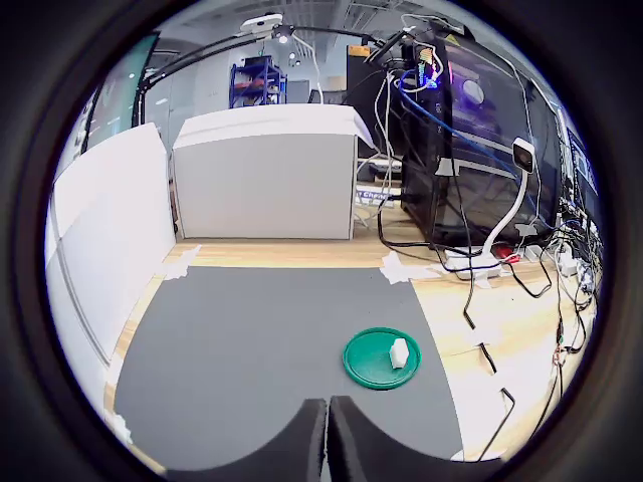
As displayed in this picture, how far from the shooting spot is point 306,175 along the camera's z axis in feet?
1.508

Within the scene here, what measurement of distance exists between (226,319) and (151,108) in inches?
132.65

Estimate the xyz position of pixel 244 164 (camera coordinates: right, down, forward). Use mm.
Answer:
(-134, -143, 445)

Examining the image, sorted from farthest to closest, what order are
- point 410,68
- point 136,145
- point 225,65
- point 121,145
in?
point 225,65
point 410,68
point 136,145
point 121,145

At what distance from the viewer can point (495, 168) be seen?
0.405 metres

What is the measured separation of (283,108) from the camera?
0.443 meters

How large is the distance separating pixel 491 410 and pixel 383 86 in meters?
0.604

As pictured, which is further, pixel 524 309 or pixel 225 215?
pixel 225 215

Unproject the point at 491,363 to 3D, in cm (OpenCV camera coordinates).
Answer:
(19.9, 13.6, 24.3)

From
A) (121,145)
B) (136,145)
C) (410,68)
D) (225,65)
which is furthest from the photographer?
(225,65)

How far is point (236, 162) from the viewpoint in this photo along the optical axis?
1.451 ft

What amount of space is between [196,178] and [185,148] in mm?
67

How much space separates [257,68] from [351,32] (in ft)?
10.820

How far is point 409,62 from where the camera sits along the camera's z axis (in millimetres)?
431

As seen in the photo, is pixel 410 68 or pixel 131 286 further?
pixel 410 68

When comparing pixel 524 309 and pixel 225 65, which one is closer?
pixel 524 309

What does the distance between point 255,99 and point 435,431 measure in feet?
12.588

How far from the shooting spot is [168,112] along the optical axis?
103.96 inches

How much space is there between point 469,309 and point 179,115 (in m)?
3.903

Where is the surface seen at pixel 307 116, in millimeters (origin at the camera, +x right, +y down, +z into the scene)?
(-28, -225, 436)

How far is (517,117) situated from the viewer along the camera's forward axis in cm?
34.1

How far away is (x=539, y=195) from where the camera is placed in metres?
0.426

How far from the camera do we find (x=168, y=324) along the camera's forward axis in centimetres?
30.8
